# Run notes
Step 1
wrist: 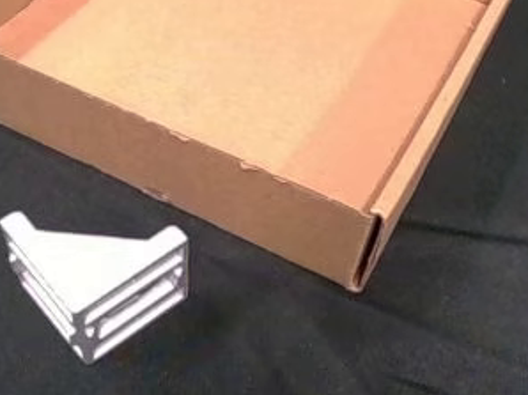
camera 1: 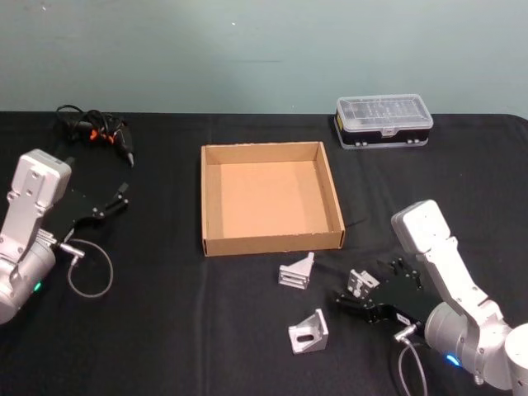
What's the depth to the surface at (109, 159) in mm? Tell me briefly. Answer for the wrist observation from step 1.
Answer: 254 mm or so.
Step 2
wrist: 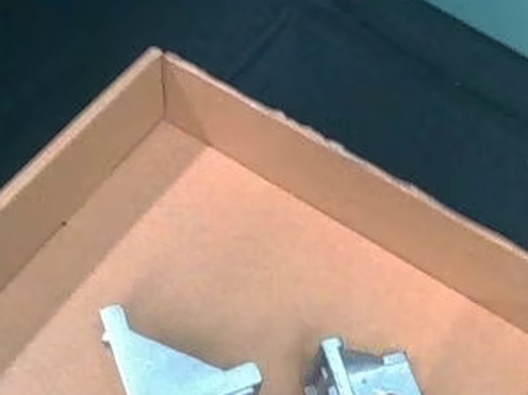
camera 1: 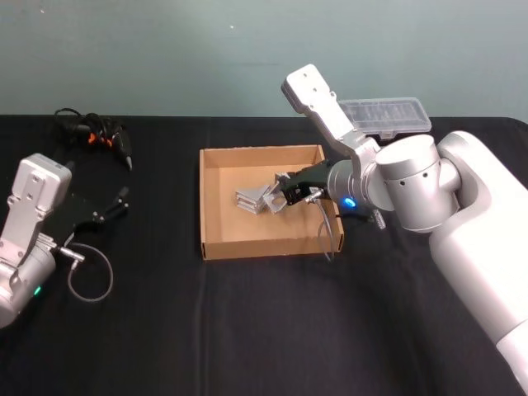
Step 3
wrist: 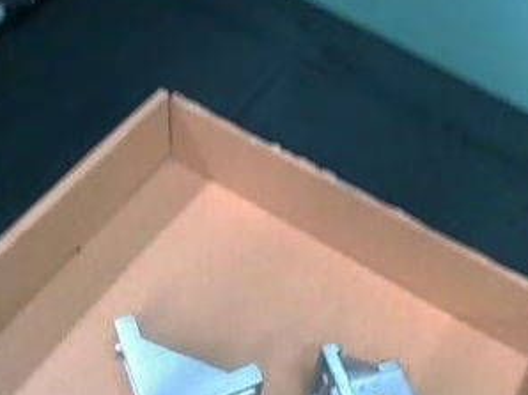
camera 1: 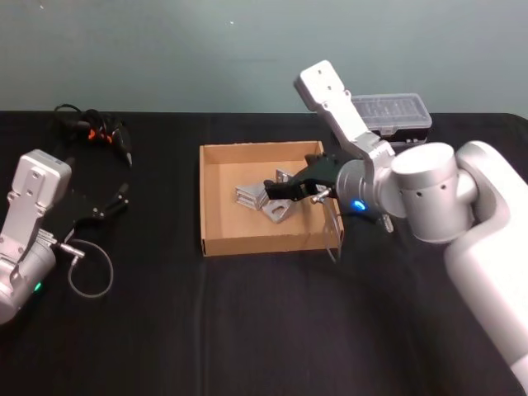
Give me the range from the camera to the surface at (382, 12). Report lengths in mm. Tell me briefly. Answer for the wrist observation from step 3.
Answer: 741 mm or so.
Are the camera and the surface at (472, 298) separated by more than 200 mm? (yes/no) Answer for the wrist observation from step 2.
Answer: yes
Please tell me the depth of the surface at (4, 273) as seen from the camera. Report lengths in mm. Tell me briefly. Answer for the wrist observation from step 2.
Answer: It's about 250 mm away.
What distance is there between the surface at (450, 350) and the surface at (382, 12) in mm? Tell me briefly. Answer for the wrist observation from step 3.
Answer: They're about 522 mm apart.
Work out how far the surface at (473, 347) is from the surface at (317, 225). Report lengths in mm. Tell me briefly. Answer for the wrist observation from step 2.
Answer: That's roughly 76 mm.
